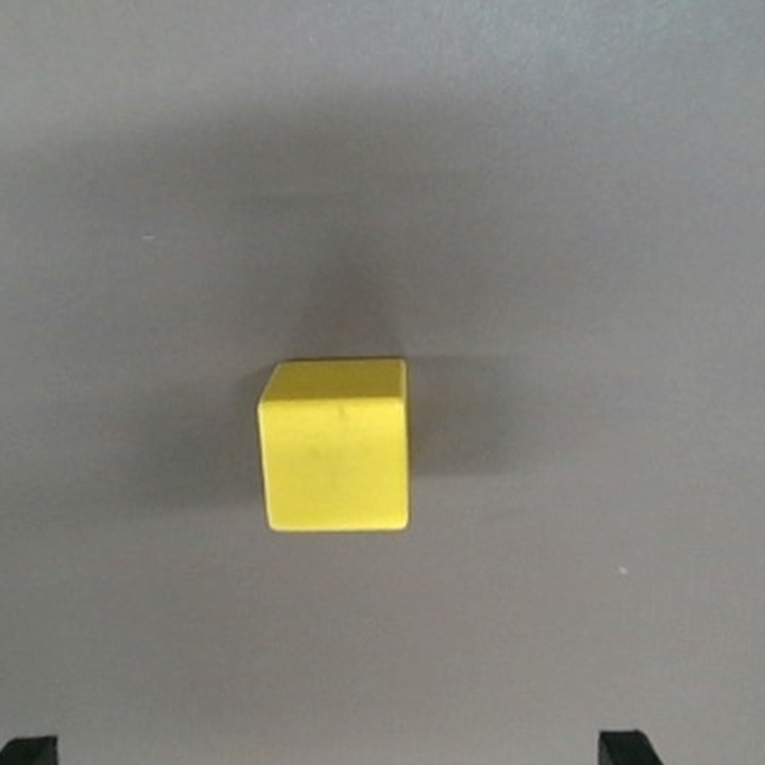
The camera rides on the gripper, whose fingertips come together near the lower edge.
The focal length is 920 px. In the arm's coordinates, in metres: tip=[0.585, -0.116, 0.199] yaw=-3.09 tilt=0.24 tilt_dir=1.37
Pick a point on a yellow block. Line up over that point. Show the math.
Yellow block: pixel (329, 412)
Where the gripper would land: (381, 437)
Gap right in the picture ~ -0.018 m
Gap up in the picture ~ 0.008 m
Picture right, in the arm's axes = (cos(yaw), sin(yaw)) = (cos(-3.09), sin(-3.09)) = (-0.999, -0.052)
Picture up, in the arm's axes = (-sin(yaw), cos(yaw)) = (0.052, -0.999)
Move = gap right * picture right + gap up * picture up = -0.018 * (-0.999, -0.052) + 0.008 * (0.052, -0.999) = (0.018, -0.007) m
Target = tip + move = (0.585, -0.116) + (0.018, -0.007) = (0.603, -0.123) m
Distance to move = sqrt(0.018**2 + (-0.007)**2) = 0.019 m
Lined up to begin with (within 0.02 m)? 0.019 < 0.02, so yes
